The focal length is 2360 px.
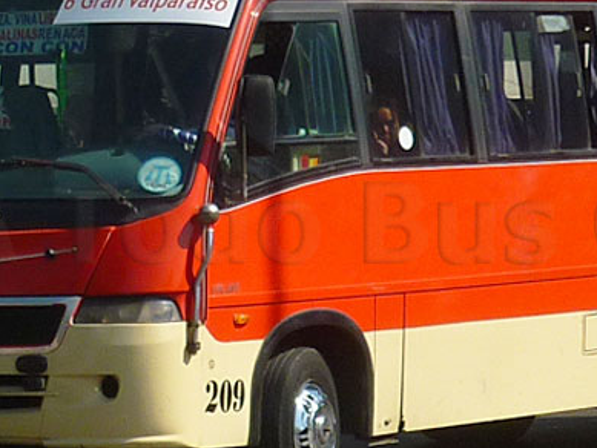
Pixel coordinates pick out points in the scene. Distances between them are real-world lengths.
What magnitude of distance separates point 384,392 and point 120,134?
77.0 inches

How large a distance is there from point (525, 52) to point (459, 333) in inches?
66.5

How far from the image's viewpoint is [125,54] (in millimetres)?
11414

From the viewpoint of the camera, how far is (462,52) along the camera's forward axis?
41.4 feet

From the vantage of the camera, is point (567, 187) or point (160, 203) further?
point (567, 187)

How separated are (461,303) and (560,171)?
1.09 m

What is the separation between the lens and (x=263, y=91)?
11.2m

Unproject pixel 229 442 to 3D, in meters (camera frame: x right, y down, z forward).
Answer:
(-0.32, 1.03, 11.14)

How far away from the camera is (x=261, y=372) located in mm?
11347

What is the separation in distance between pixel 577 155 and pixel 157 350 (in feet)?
10.7

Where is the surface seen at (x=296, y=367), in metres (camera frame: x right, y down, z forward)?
(-0.01, 0.70, 11.48)

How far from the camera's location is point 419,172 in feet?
40.1

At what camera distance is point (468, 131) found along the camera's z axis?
1255 cm

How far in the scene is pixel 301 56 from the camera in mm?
11763

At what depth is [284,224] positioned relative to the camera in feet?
37.7

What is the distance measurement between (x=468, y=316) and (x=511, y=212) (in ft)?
2.14

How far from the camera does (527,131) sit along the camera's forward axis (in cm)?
1287

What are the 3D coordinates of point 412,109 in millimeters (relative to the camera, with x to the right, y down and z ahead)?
(592, -596, 12289)

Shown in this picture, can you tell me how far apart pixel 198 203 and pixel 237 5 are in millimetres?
1068

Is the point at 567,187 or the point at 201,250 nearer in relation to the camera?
the point at 201,250
